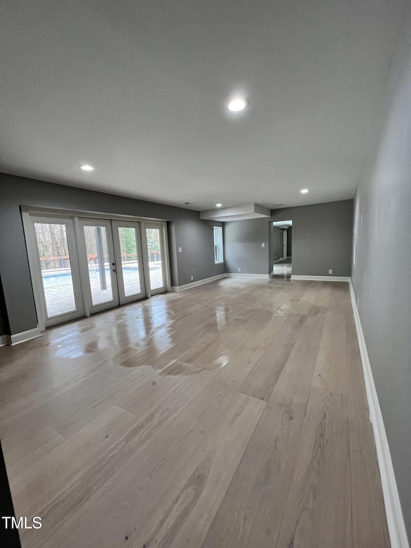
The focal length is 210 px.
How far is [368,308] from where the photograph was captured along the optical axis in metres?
2.21

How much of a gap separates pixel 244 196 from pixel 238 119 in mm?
3378

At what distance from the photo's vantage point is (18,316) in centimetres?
326

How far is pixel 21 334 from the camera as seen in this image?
3.28 m

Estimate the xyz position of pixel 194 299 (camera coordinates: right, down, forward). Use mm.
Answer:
(-285, 636, 5445)

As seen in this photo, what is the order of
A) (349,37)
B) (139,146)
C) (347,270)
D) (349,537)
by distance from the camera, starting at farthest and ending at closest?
(347,270)
(139,146)
(349,37)
(349,537)

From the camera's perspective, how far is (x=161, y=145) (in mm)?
2430

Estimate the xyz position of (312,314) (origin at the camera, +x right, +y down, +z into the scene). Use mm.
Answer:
(1931, 731, 3871)

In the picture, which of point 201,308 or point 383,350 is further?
point 201,308

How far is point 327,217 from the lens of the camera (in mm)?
6523

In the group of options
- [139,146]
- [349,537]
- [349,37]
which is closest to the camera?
[349,537]

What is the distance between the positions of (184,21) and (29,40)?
85 centimetres

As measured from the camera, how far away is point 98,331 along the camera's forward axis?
11.8ft

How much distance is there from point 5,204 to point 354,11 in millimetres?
4143

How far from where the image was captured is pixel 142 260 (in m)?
5.66

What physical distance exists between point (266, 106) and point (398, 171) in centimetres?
116

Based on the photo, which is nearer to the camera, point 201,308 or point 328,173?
point 328,173

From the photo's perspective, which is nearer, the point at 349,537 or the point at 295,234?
the point at 349,537

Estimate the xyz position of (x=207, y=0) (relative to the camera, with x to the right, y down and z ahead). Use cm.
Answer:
(1, -129, 102)

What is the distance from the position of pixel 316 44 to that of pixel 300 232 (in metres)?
6.23

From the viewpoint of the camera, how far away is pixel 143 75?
1437 mm

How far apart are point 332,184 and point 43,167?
5.00 meters

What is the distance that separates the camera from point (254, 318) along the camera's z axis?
150 inches
